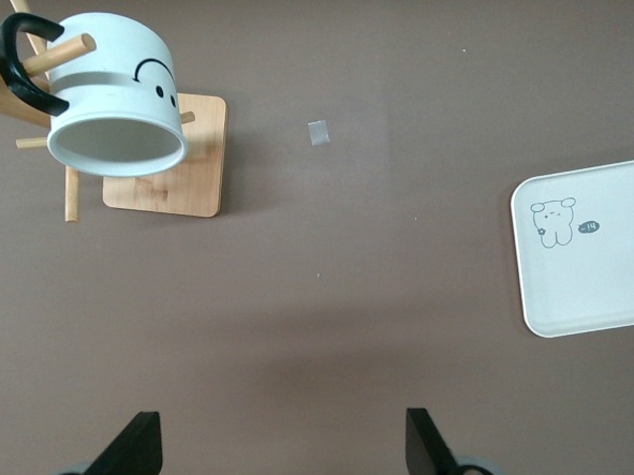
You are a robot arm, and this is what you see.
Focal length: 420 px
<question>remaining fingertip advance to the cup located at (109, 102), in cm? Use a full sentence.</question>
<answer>Only counting the approach direction, the cup located at (109, 102) is forward of the fingertip plane by 10.4 centimetres.</answer>
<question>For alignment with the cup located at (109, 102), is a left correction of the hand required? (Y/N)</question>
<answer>Y</answer>
